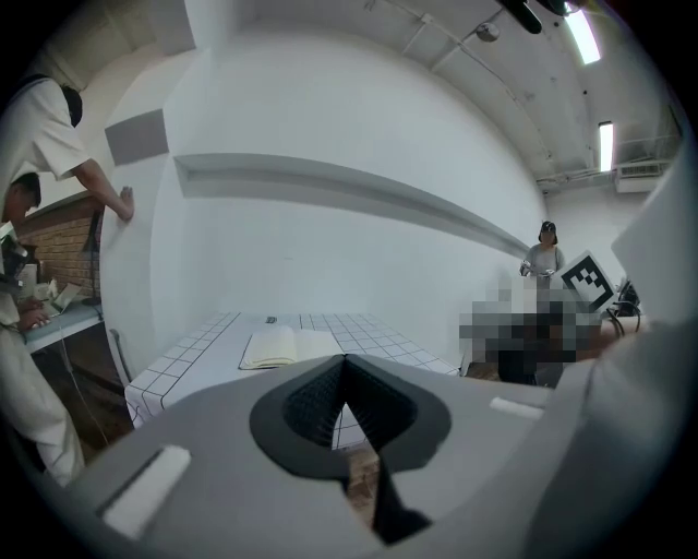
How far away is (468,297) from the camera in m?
1.258

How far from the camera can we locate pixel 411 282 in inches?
40.12

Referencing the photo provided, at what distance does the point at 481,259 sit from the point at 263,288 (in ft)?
5.744

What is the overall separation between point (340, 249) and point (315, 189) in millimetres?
335

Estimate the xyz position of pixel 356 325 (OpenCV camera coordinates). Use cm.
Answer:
(3.5, 21.5, 71.5)

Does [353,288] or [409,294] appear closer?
[353,288]

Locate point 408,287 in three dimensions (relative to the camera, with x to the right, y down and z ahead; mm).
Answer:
(385, 64, 1015)

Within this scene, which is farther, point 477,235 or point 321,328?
point 477,235

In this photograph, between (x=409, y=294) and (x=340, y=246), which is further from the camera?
(x=409, y=294)

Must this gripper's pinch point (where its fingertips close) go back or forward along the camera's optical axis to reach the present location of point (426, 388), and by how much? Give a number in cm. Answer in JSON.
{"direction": "back", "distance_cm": 4.6}

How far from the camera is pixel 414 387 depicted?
6.6 cm

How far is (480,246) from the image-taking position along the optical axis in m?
1.262

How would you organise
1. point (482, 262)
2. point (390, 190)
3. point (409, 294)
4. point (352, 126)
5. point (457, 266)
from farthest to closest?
point (482, 262) → point (457, 266) → point (409, 294) → point (390, 190) → point (352, 126)

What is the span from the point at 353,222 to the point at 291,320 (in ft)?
1.924

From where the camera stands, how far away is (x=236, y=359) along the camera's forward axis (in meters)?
0.364

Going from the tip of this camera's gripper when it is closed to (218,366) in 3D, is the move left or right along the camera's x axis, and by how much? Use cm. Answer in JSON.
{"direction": "left", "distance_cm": 33.0}

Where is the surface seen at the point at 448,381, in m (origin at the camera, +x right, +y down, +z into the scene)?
(0.050, 0.052, 0.067)

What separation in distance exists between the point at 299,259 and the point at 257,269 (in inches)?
8.07

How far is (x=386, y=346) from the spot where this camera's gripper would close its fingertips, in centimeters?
47.6

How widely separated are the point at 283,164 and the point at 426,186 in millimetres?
766

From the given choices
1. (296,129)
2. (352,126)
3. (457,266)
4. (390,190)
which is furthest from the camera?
(457,266)

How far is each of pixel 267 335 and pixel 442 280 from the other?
3.781 ft

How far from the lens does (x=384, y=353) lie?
1.591 ft

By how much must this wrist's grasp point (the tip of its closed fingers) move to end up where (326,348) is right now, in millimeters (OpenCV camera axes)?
(-74, 164, 368)

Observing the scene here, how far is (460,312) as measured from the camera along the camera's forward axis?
1.244 metres

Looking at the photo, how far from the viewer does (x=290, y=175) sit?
0.718m

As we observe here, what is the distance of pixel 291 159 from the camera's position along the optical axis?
600 millimetres
